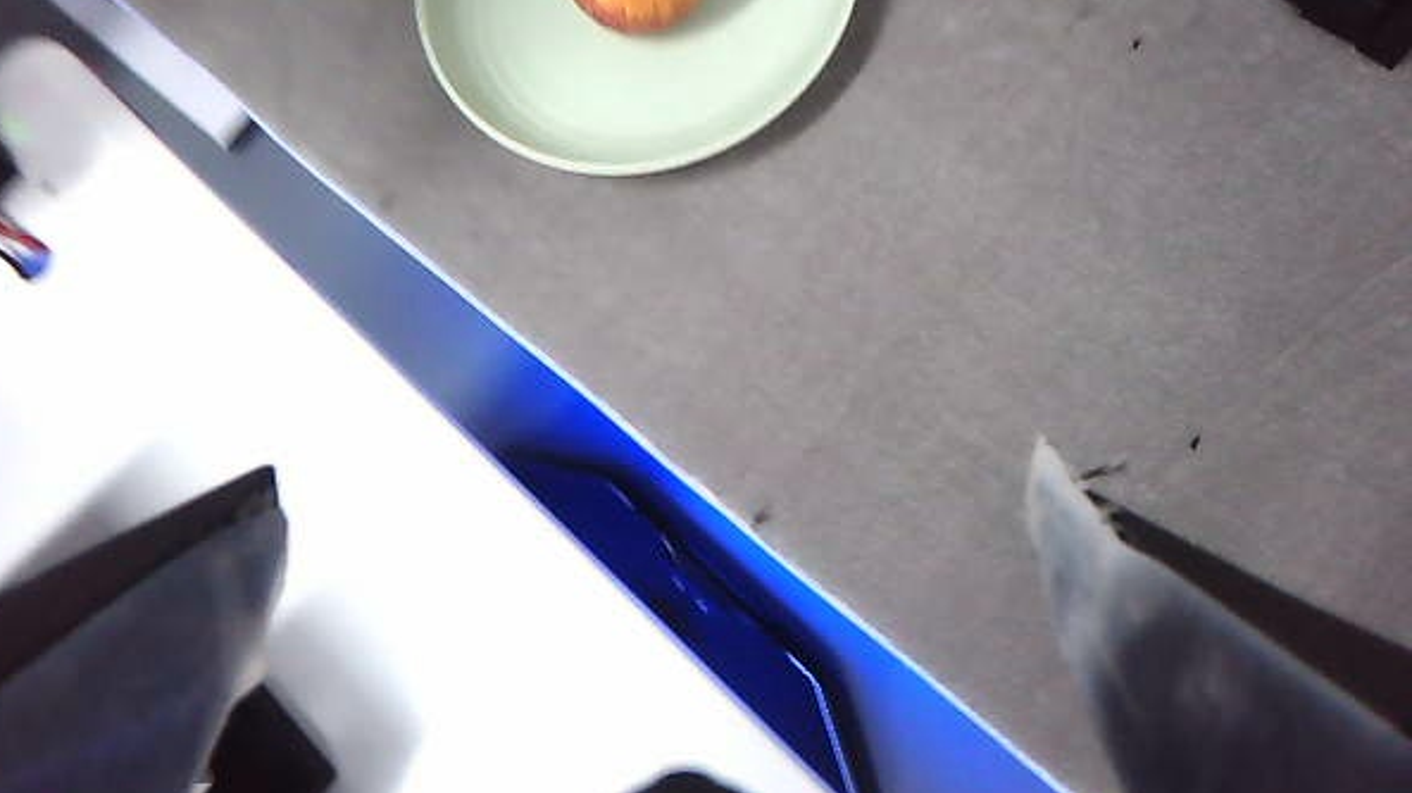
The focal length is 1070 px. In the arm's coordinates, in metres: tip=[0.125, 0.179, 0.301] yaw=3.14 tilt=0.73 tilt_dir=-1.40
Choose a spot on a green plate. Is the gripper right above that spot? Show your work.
Green plate: pixel (584, 96)
Where the gripper would land: (781, 621)
Error right in the picture ≈ -0.079 m
Error up in the picture ≈ 0.222 m
Picture right, in the arm's axes = (cos(yaw), sin(yaw)) = (cos(3.14), sin(3.14)) = (-1.000, 0.002)
Picture up, in the arm's axes = (-sin(yaw), cos(yaw)) = (-0.002, -1.000)
Move = error right · picture right + error up · picture up = -0.079 · (-1.000, 0.002) + 0.222 · (-0.002, -1.000) = (0.079, -0.222) m
Target = tip + move = (0.125, 0.179) + (0.079, -0.222) = (0.204, -0.043) m
Distance to move = √(0.079² + (-0.222)²) = 0.236 m
Lined up (within 0.02 m)? 0.236 ≥ 0.02, so no
